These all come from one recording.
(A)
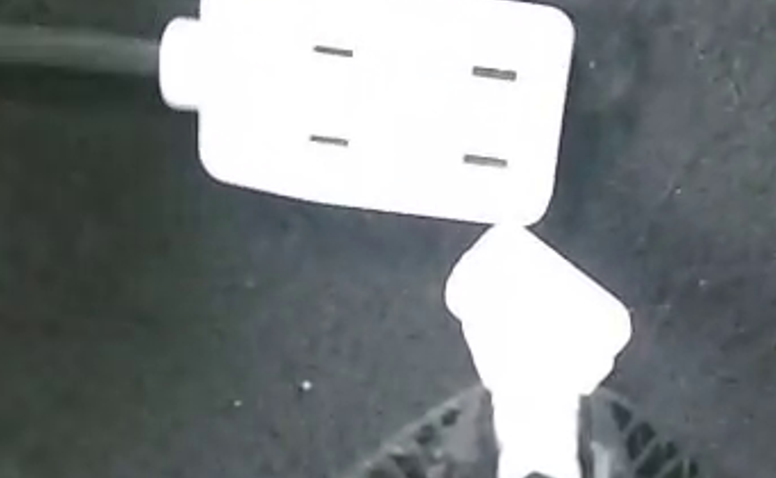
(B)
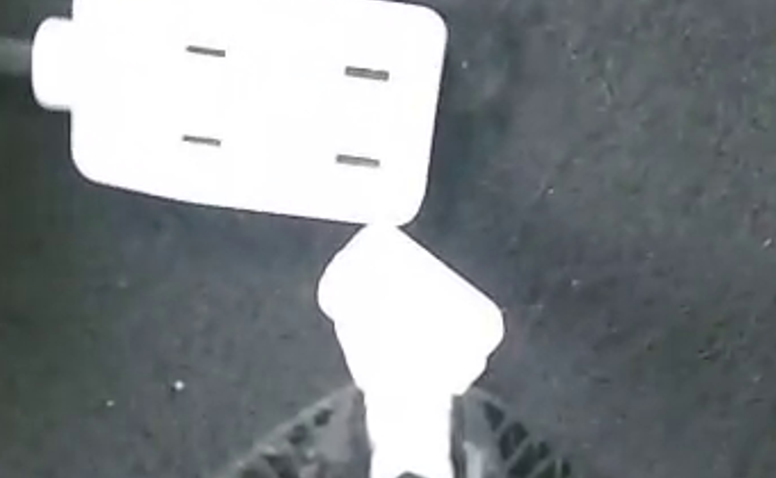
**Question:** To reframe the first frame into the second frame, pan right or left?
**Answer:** Right.

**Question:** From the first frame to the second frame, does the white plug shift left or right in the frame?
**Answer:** Left.

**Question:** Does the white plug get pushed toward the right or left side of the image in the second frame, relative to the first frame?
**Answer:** Left.

